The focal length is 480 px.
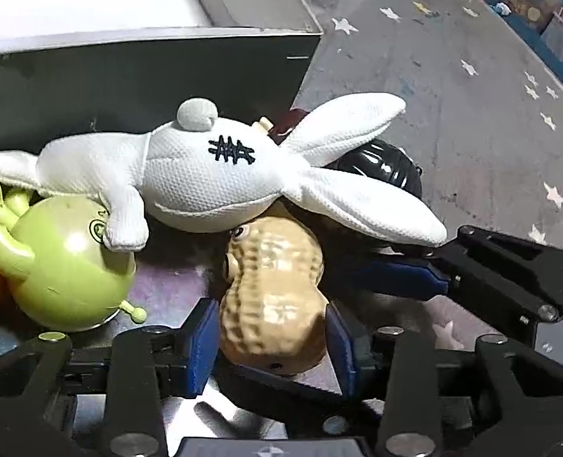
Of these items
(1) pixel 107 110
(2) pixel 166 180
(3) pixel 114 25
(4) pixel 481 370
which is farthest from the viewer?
(3) pixel 114 25

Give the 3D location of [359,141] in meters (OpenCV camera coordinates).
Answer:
(0.036, -0.040, 0.213)

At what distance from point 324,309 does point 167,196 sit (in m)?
0.072

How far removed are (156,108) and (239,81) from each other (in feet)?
0.138

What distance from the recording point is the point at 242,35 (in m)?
0.196

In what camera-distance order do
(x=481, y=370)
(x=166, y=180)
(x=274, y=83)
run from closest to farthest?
(x=481, y=370), (x=166, y=180), (x=274, y=83)

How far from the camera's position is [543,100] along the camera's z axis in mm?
479

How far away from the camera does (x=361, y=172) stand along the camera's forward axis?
22.0 centimetres

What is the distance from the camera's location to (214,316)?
0.444ft

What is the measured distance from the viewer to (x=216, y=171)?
0.175 meters

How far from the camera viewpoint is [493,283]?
0.174 meters

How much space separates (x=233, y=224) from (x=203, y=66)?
2.87 inches

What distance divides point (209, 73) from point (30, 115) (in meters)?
0.083

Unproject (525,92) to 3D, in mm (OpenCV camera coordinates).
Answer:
(275, -148, 464)

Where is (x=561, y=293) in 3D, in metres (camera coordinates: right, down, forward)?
(0.110, 0.027, 0.163)

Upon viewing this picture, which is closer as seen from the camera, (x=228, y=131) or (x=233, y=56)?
(x=228, y=131)

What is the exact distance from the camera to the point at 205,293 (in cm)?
20.6

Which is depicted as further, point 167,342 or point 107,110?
point 107,110

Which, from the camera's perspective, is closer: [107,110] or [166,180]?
[166,180]

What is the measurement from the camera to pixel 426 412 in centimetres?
7.2

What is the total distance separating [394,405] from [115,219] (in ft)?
0.375

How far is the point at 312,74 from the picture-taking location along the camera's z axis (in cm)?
32.6

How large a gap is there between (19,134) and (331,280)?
16.2 cm
